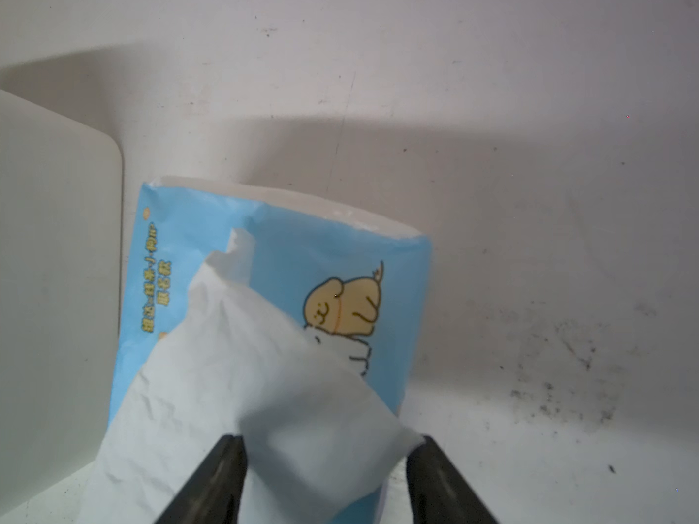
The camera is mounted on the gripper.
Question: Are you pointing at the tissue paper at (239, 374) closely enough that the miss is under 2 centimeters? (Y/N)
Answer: N.

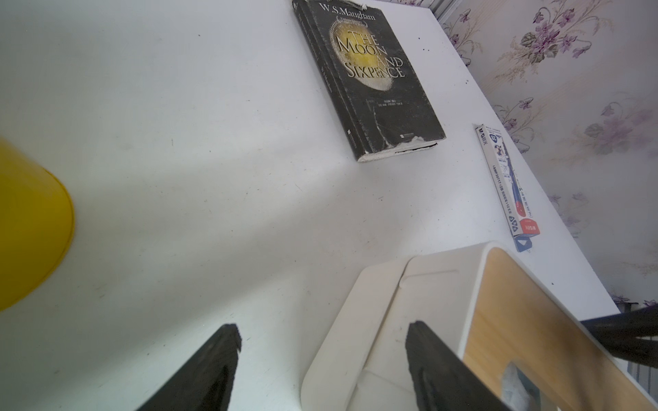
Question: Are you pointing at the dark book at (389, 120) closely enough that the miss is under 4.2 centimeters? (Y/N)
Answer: N.

